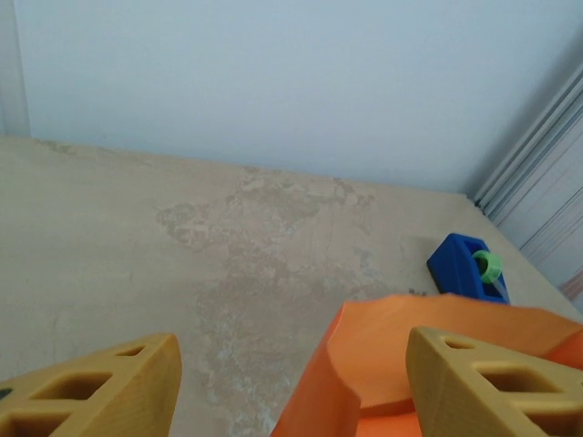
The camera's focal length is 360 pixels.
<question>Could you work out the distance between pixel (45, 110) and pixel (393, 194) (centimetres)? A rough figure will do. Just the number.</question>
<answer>60</answer>
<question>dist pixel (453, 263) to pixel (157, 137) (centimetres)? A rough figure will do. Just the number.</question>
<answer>49</answer>
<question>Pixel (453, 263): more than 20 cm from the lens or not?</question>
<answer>yep</answer>
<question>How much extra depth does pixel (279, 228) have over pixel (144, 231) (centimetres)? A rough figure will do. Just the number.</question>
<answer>8</answer>
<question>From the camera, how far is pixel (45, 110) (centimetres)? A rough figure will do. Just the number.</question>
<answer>51</answer>
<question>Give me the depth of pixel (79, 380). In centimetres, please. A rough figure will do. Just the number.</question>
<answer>7</answer>
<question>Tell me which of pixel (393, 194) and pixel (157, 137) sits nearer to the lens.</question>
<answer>pixel (157, 137)</answer>
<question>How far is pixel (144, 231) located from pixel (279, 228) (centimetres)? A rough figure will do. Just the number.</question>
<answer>18</answer>
